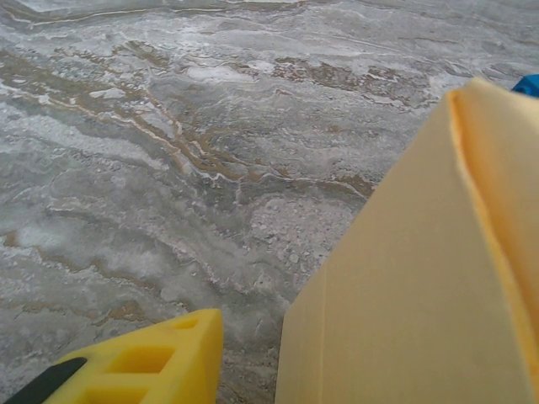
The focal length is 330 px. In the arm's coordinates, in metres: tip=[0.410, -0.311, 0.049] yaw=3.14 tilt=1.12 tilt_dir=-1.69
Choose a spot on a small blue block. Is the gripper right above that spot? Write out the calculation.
Small blue block: pixel (525, 87)
Spot straight below the gripper: (259, 351)
Error right in the image ≈ 0.164 m
Error up in the image ≈ 0.160 m
Image right, in the arm's axes = (cos(yaw), sin(yaw)) = (cos(3.14), sin(3.14)) = (-1.000, 0.002)
Image up, in the arm's axes = (-sin(yaw), cos(yaw)) = (-0.002, -1.000)
Move = error right * image right + error up * image up = 0.164 * (-1.000, 0.002) + 0.160 * (-0.002, -1.000) = (-0.164, -0.160) m
Target = tip + move = (0.410, -0.311) + (-0.164, -0.160) = (0.246, -0.471) m
Distance to move = sqrt((-0.164)^2 + (-0.160)^2) = 0.229 m
Lined up (within 0.02 m)? 0.229 >= 0.02, so no
